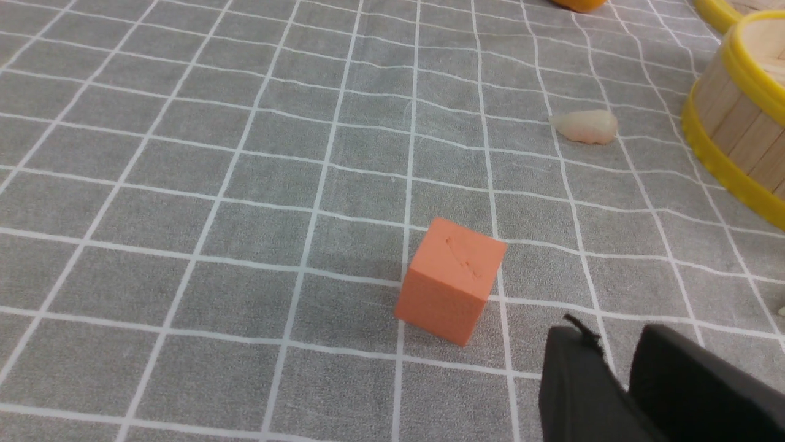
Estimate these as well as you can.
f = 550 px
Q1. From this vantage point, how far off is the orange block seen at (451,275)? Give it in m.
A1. 0.225

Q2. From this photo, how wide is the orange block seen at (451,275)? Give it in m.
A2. 0.034

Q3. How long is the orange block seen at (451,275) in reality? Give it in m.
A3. 0.048

